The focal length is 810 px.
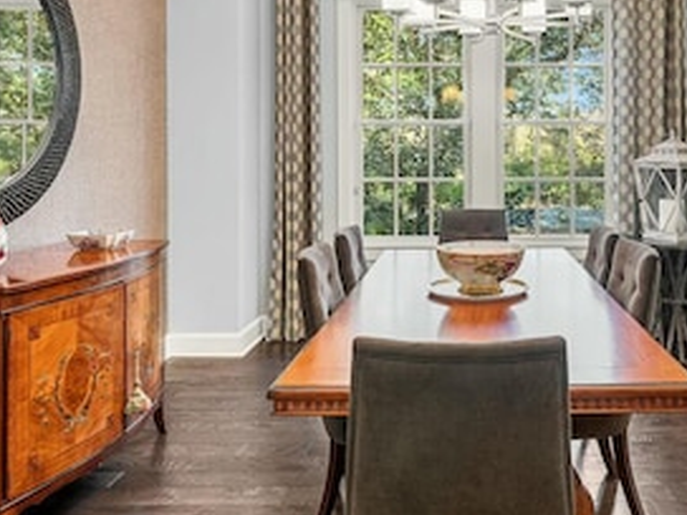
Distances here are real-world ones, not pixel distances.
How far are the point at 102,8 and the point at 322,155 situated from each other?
1.71m

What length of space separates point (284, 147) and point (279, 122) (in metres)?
0.17

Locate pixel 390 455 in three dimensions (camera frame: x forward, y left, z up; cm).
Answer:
(157, -10, -36)

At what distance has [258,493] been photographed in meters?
3.18

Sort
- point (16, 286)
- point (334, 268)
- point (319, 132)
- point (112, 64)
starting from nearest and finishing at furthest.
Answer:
point (16, 286)
point (334, 268)
point (112, 64)
point (319, 132)

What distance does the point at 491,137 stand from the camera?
5.29 m

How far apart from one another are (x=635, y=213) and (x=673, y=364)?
333 centimetres

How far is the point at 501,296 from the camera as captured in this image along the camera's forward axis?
2643 millimetres

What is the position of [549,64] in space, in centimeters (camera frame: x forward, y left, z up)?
(523, -139, 131)

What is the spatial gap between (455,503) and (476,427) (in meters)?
0.15

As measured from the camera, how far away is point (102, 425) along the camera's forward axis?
3160 millimetres

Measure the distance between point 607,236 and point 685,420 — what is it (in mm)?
971

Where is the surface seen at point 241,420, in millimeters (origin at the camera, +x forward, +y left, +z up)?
(3975, 441, -730)

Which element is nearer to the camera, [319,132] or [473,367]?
[473,367]

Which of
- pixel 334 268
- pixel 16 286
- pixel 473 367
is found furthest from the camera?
pixel 334 268

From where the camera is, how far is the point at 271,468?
11.2 ft

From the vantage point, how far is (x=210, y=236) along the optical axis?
201 inches

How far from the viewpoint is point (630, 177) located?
494 centimetres

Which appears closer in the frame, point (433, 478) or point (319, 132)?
point (433, 478)

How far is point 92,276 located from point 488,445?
74.5 inches

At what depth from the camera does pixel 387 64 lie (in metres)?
5.41

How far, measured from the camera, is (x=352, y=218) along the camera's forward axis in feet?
18.2

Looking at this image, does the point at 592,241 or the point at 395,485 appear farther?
the point at 592,241
